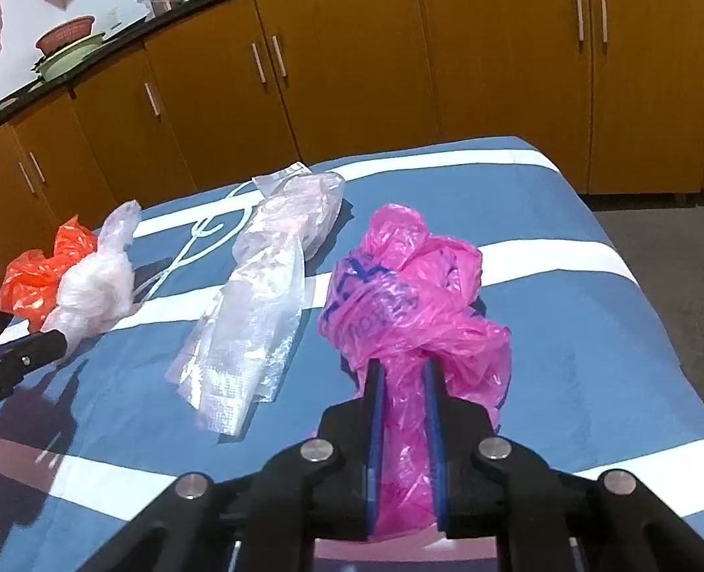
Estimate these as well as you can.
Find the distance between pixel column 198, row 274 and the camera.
10.9 inches

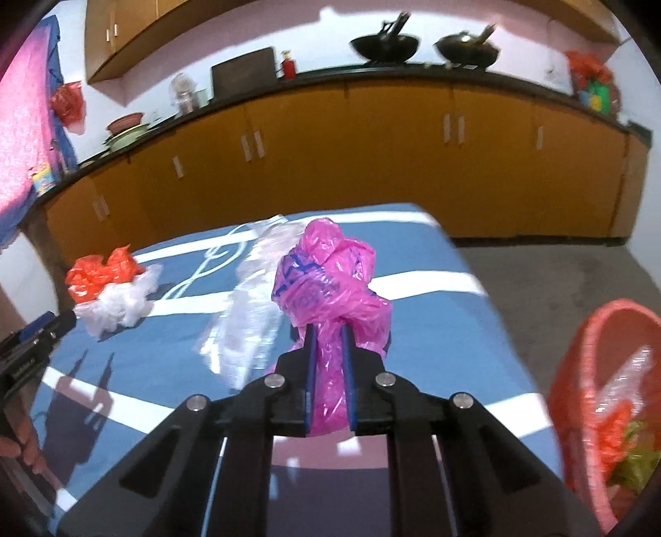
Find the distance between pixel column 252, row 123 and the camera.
31.6 inches

